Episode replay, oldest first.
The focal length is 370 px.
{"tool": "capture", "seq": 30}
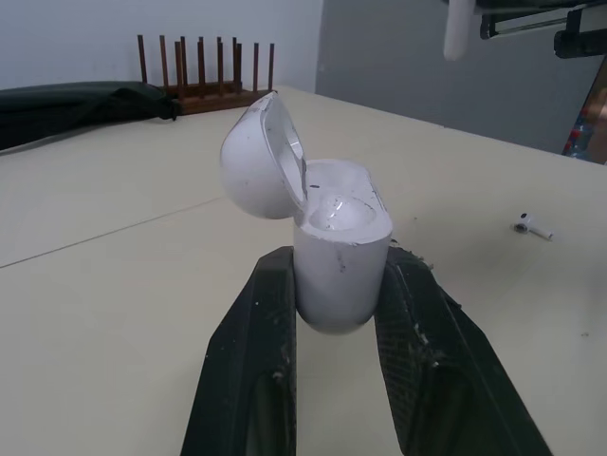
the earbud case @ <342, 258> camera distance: 7.3 centimetres.
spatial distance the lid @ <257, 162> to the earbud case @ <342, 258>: 2.5 centimetres.
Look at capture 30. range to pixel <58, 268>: 22.3 centimetres.
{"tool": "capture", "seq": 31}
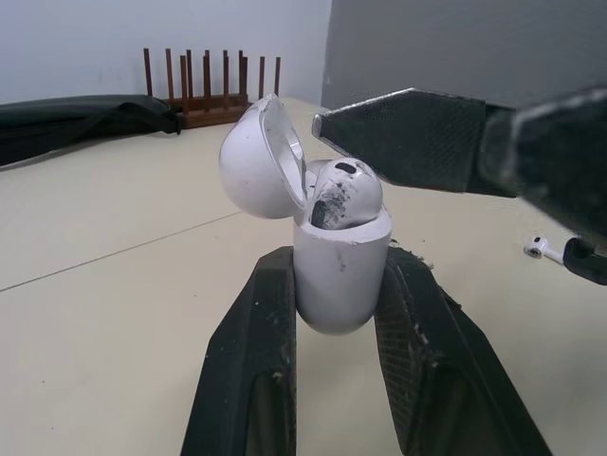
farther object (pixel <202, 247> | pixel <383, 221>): Pixel <202, 247>.
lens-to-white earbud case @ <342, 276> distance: 7.4 centimetres.
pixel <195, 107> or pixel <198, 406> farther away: Pixel <195, 107>.
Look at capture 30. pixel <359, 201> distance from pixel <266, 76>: 82.4 centimetres.
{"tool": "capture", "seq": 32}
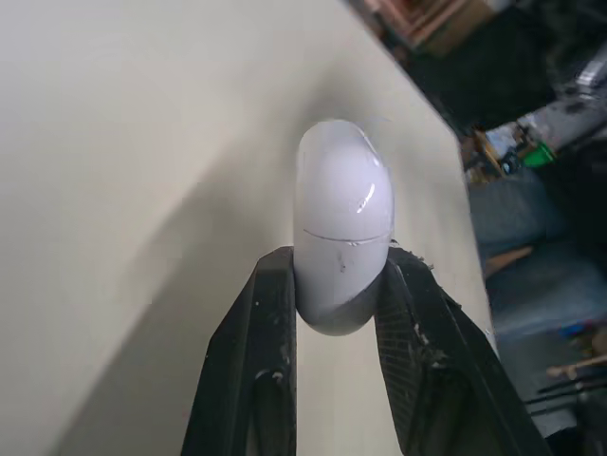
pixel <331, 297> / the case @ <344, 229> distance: 1.5 centimetres.
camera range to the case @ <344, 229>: 6.9 centimetres.
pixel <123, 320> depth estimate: 9.8 centimetres.
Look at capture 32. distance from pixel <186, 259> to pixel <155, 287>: 1.5 centimetres.
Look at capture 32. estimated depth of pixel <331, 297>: 7.6 centimetres.
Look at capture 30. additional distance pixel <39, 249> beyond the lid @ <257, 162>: 17.0 centimetres.
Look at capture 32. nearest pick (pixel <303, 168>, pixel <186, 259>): Pixel <303, 168>.
